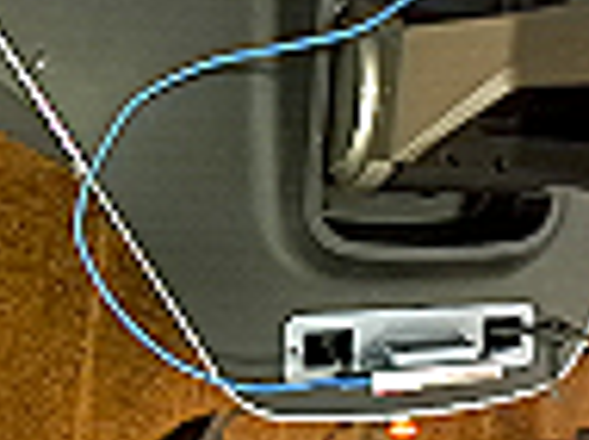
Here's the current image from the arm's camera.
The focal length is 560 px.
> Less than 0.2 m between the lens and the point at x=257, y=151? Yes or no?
No
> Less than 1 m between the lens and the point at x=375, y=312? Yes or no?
Yes
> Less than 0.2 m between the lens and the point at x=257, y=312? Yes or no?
No
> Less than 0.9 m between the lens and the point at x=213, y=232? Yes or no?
Yes
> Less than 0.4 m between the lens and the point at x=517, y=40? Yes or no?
Yes
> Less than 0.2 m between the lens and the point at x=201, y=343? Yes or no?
No
